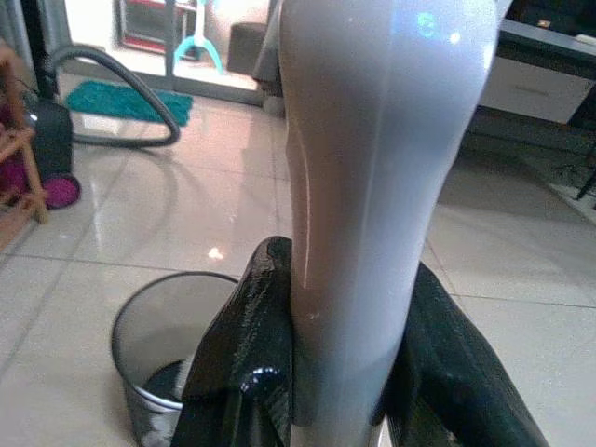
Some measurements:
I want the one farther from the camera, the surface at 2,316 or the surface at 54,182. the surface at 54,182
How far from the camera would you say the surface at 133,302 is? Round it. 56 centimetres
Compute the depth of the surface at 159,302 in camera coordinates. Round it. 61 centimetres
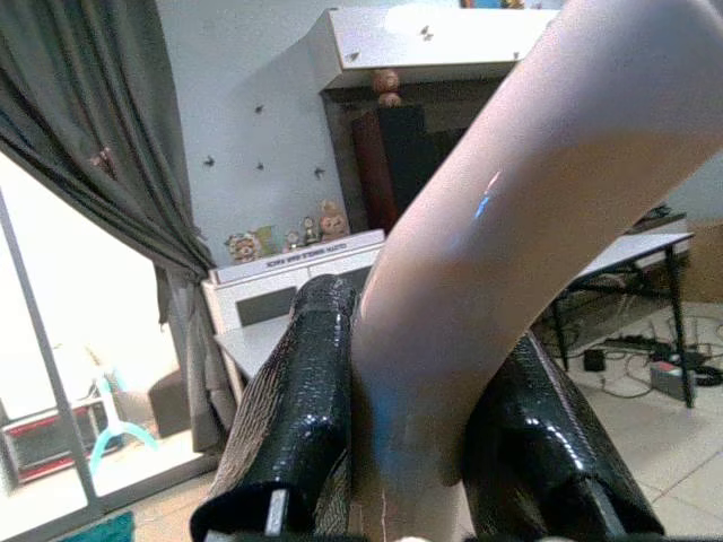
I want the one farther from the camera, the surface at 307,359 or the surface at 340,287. the surface at 340,287
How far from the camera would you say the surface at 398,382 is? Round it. 6 centimetres
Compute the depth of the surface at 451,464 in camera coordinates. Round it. 7 centimetres
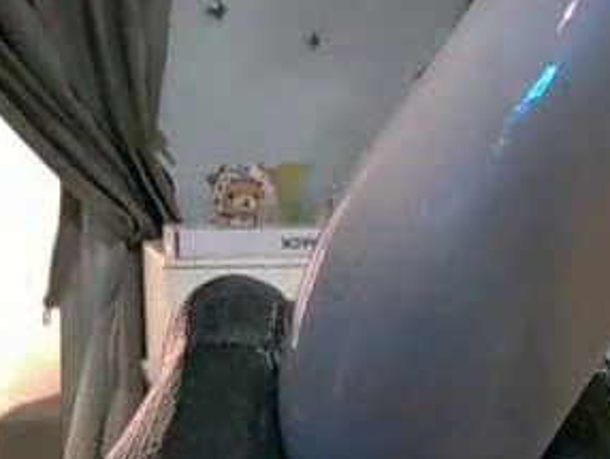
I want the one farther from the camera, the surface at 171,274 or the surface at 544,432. the surface at 171,274
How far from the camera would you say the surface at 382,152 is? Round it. 7 centimetres
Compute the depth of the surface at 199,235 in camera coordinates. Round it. 133 centimetres
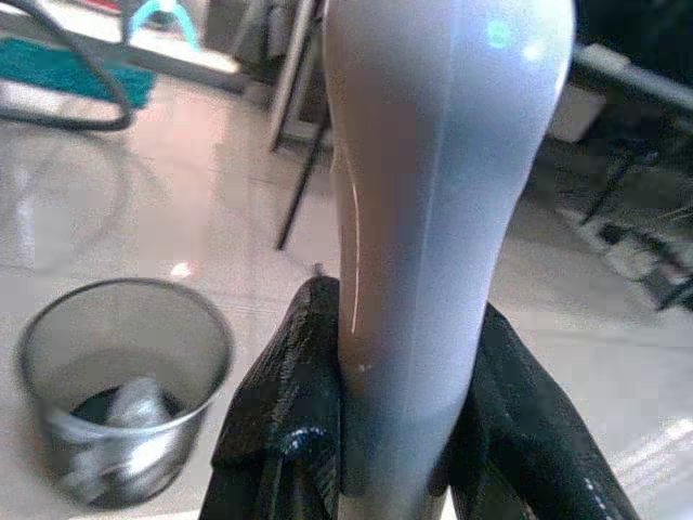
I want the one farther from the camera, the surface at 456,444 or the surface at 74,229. the surface at 74,229
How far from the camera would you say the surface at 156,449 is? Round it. 55 centimetres
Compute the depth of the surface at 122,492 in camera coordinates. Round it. 59 centimetres
